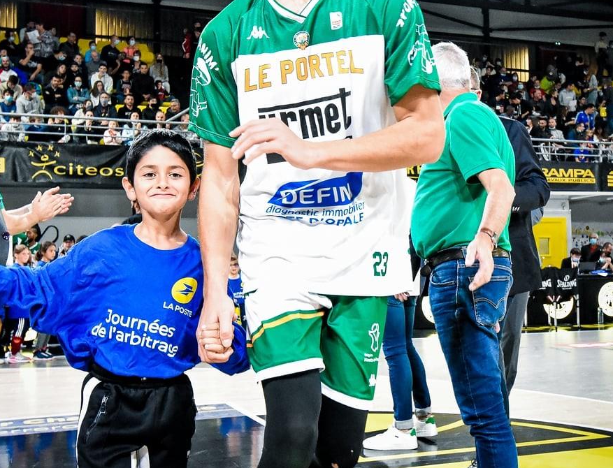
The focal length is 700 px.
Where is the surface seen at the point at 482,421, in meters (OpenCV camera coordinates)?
(0.60, 0.64, 2.41)

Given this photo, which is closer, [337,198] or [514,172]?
[337,198]

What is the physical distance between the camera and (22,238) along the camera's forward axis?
36.4 ft

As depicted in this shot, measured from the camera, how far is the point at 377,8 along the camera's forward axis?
1.93m

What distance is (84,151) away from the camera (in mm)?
12747

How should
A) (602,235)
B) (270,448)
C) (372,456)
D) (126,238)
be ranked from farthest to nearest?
(602,235), (372,456), (126,238), (270,448)

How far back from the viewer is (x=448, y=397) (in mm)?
5698

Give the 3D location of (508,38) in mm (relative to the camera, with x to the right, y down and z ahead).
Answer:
(6827, -6614, 23607)

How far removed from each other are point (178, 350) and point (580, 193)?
1615cm

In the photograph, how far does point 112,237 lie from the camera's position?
85.8 inches

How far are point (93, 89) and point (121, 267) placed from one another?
44.1ft

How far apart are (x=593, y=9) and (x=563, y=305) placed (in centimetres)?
1452

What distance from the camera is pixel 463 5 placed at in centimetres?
2087

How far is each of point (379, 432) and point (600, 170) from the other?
14.2 meters

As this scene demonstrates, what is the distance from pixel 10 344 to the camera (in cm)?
924

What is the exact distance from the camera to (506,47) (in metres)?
23.7

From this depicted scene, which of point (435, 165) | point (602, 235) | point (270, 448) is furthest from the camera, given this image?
point (602, 235)

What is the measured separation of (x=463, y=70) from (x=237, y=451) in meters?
2.43

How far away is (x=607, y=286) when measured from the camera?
44.2ft

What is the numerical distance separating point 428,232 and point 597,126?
18807 mm

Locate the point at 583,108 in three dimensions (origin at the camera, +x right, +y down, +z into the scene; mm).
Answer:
(7907, -3594, 20073)

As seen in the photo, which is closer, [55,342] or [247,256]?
[247,256]

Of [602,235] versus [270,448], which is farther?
[602,235]
